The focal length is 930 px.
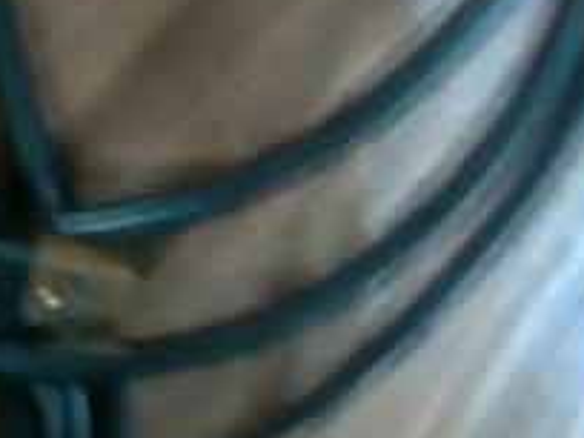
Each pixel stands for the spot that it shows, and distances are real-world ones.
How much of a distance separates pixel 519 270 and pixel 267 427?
0.170ft

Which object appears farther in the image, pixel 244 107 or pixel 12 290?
pixel 244 107

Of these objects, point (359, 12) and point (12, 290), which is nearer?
point (12, 290)

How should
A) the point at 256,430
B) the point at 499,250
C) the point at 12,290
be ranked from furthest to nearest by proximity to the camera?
1. the point at 499,250
2. the point at 256,430
3. the point at 12,290

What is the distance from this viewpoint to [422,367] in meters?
0.154

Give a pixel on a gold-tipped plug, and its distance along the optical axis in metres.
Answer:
[84,293], 0.111 metres

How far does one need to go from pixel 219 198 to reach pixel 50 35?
3.7cm

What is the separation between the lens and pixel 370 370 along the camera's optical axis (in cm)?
15.1

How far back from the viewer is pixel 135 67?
14.8 cm

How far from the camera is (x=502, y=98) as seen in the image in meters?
0.169

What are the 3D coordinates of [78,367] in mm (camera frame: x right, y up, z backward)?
(-27, -19, -115)

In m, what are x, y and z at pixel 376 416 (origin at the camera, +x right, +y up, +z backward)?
(0.013, -0.032, -0.149)

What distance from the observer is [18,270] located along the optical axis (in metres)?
0.108

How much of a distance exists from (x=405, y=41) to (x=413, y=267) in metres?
0.039

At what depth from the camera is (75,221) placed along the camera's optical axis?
13.3 centimetres

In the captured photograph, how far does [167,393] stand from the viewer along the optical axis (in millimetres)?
139

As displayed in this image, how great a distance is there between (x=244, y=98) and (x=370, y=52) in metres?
0.024

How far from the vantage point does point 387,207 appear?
15.7cm
